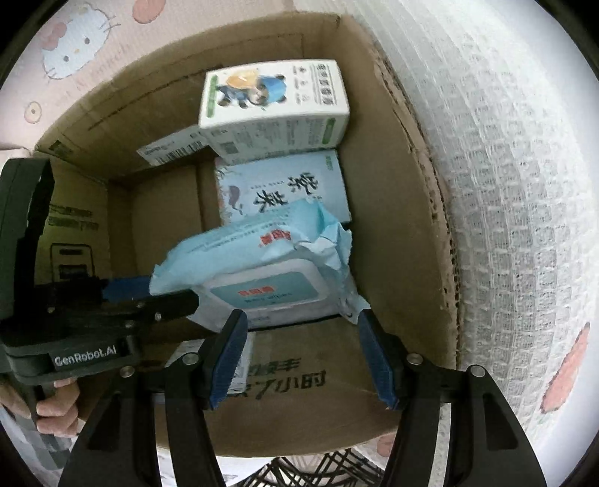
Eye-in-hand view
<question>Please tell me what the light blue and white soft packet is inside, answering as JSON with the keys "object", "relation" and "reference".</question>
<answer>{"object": "light blue and white soft packet", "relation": "in", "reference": "cardboard box"}</answer>
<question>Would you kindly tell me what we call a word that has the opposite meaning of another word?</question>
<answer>An antonym.</answer>
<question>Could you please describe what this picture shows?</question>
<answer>A black gripper with blue-tipped jaws reaches over an open cardboard box holding a light blue and white soft packet and two small boxes, with pale patterned fabric around it.</answer>
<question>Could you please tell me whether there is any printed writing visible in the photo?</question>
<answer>Yes, there is.</answer>
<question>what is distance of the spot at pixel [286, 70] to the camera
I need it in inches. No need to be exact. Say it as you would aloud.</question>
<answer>Five inches.</answer>
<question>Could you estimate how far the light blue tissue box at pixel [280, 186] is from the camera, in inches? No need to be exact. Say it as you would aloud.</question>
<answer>Eight inches.</answer>
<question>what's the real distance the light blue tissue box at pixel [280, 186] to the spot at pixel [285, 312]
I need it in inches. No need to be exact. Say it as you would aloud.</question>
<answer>Four inches.</answer>
